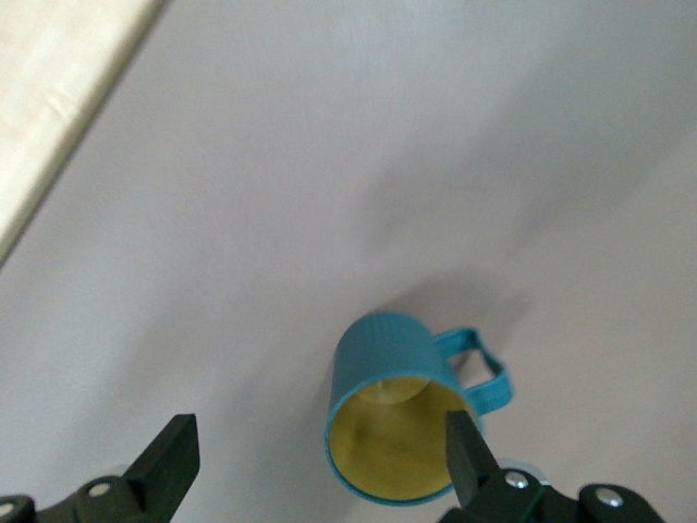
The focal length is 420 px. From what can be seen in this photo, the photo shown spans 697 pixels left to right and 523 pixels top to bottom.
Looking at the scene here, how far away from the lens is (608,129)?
0.26 metres

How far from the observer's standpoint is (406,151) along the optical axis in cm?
26.9

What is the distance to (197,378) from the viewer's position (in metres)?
0.30

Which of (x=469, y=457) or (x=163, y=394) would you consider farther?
(x=163, y=394)

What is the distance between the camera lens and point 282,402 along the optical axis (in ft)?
1.01

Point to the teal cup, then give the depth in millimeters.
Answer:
(396, 418), 277 millimeters

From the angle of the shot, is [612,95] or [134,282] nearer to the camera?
[612,95]

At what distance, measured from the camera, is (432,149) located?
269 millimetres

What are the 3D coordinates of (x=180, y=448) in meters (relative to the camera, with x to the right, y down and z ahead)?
(-0.055, 0.059, 0.134)

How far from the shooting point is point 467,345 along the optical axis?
0.29 meters

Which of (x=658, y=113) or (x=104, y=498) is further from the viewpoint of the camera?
(x=658, y=113)

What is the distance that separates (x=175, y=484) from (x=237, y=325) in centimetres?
17.0

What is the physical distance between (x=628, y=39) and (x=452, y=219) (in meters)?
0.15

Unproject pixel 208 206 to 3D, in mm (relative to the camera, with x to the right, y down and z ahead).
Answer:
(-94, -38, 279)

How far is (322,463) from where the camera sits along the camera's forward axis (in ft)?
1.04

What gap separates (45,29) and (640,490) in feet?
1.68

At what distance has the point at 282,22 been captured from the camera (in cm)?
25.2

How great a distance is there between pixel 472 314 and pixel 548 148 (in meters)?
0.12
